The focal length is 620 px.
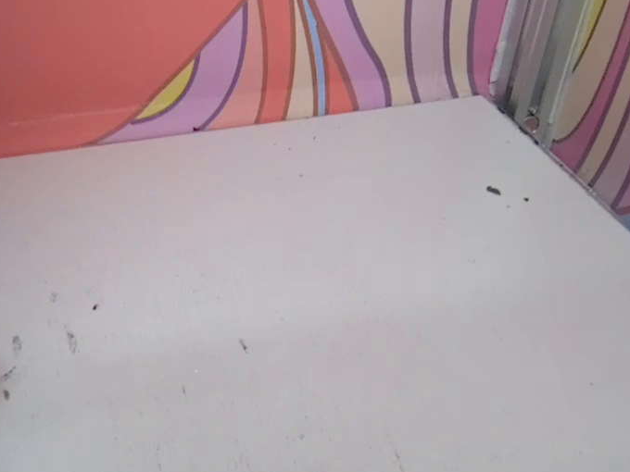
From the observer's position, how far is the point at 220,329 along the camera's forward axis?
0.268 m

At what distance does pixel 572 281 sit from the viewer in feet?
1.022

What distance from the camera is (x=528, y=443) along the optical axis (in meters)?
0.232

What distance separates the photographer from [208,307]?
0.915 feet

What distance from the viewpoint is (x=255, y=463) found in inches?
8.47

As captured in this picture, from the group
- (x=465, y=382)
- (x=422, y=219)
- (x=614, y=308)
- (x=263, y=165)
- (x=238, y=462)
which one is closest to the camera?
(x=238, y=462)

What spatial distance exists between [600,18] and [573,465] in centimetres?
27.9

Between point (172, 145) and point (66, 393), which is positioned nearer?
point (66, 393)

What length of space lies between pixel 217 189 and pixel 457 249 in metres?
0.135

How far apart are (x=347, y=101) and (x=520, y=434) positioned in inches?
11.27

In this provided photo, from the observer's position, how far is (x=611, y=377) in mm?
262

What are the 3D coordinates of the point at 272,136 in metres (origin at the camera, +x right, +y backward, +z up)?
(-0.029, -0.407, 0.057)

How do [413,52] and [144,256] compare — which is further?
[413,52]

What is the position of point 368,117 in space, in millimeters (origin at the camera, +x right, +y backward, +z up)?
(32, -430, 71)

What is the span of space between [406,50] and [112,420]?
0.328 meters

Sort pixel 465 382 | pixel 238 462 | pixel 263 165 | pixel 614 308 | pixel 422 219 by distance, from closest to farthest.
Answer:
pixel 238 462 → pixel 465 382 → pixel 614 308 → pixel 422 219 → pixel 263 165

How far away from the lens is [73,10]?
38.5cm

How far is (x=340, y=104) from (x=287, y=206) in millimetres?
144

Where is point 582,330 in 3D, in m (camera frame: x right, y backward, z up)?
(0.116, -0.284, -0.041)

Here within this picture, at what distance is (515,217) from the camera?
1.150 ft

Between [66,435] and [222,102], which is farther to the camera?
[222,102]

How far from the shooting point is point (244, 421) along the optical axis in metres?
0.230

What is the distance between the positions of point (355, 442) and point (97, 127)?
0.294 metres
